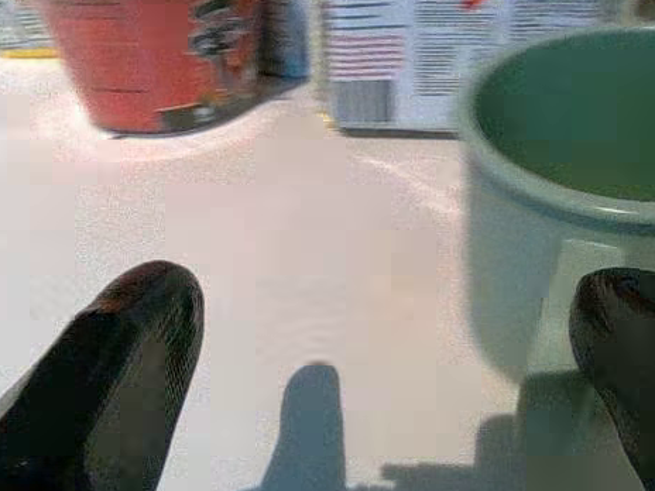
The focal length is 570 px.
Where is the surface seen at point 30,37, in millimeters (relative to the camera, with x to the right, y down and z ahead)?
(-214, -150, 417)

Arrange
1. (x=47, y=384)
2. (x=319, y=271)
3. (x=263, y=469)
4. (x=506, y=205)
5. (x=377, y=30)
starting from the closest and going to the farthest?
(x=47, y=384) < (x=506, y=205) < (x=263, y=469) < (x=319, y=271) < (x=377, y=30)

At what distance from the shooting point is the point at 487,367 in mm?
172

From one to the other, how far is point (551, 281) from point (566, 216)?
0.017 m

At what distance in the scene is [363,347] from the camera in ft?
0.599

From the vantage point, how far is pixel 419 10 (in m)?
0.253

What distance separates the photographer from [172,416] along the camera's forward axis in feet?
0.289

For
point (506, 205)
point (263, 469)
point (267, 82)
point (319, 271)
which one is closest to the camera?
point (506, 205)

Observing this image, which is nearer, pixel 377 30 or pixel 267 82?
pixel 377 30

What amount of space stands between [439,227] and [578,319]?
135 millimetres

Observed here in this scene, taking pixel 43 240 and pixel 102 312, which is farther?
pixel 43 240

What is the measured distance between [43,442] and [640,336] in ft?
0.251

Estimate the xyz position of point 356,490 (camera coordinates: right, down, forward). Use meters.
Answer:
(0.007, 0.062, 0.145)

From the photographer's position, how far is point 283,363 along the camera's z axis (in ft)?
0.590

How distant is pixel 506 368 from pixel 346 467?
5.8 cm

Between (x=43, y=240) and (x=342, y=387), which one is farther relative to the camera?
(x=43, y=240)

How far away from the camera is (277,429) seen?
16.0cm

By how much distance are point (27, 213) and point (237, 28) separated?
13.8cm

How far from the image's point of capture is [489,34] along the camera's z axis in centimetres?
25.3

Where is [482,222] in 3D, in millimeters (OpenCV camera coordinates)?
(36, -5, 130)

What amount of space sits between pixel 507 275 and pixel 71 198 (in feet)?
0.704

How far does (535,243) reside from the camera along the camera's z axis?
11.4cm

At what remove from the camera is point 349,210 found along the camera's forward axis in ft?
0.809
